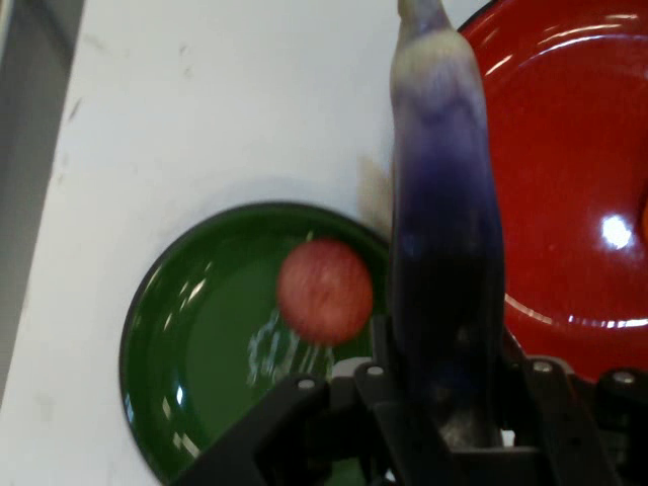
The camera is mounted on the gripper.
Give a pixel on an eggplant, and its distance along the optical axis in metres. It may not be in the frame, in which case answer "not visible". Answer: column 446, row 234, 0.149m
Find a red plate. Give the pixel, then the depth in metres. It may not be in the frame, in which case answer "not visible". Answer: column 578, row 181, 0.374m
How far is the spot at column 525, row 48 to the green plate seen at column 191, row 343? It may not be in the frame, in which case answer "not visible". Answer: roughly 0.293m
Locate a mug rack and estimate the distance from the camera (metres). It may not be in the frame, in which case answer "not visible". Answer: not visible
